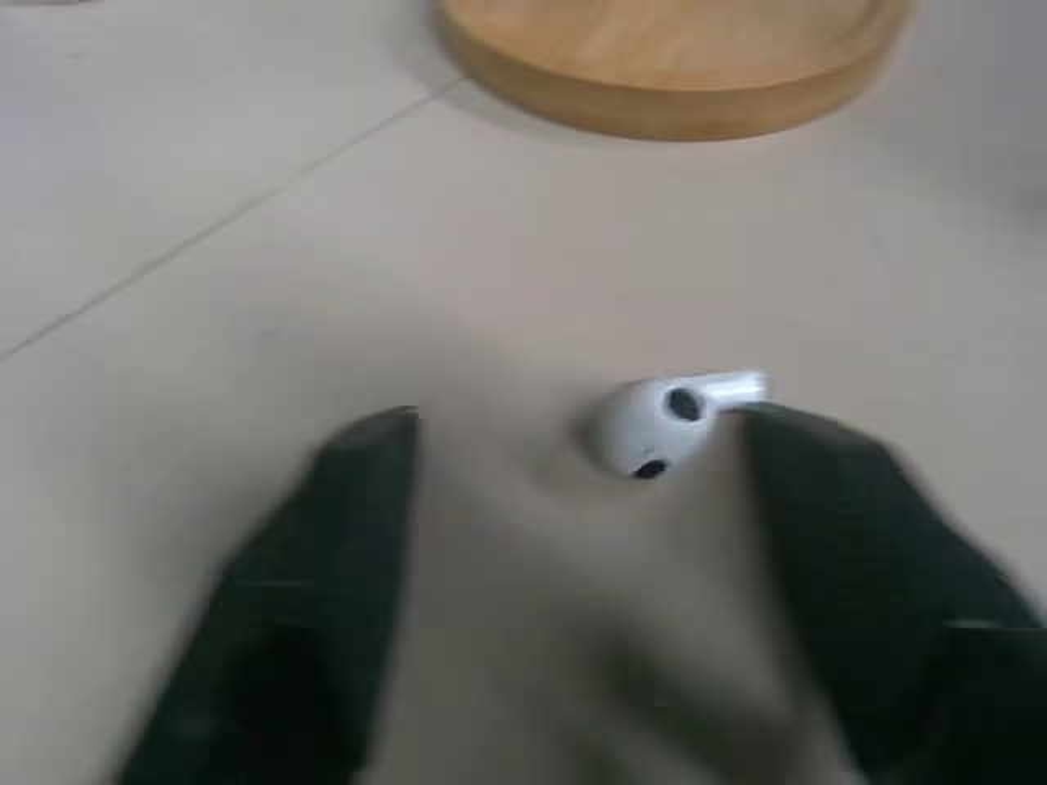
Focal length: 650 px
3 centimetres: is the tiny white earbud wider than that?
Nope.

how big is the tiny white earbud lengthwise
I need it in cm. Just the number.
2.7

